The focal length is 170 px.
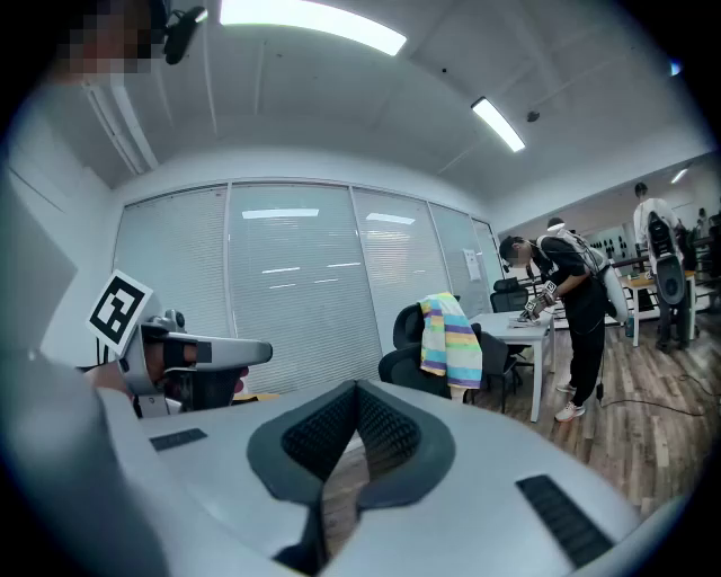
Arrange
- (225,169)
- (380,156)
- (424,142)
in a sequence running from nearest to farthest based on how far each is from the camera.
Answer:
(225,169), (380,156), (424,142)

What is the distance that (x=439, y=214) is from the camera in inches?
78.72

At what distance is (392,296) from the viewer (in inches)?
58.44

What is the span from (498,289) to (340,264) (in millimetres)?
1984

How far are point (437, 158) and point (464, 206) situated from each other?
3.176 feet

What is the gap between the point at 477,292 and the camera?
6.921ft

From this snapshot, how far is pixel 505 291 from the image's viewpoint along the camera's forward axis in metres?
1.747

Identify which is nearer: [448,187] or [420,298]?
[420,298]

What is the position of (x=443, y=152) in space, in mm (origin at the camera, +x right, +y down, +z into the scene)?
(1396, -2396, 2228)

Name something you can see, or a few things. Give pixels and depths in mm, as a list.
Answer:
- garment (450, 340): 487 mm

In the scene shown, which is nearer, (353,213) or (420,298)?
(353,213)

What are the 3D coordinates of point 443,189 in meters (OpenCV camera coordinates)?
(1.236, -1.563, 2.176)

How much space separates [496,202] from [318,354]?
403.8cm

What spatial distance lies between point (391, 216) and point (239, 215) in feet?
4.450

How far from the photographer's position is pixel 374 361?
4.323 feet

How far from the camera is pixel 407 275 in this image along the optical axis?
62.72 inches

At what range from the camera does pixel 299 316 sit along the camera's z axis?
3.698ft

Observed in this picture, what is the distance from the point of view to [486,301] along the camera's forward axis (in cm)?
219.8
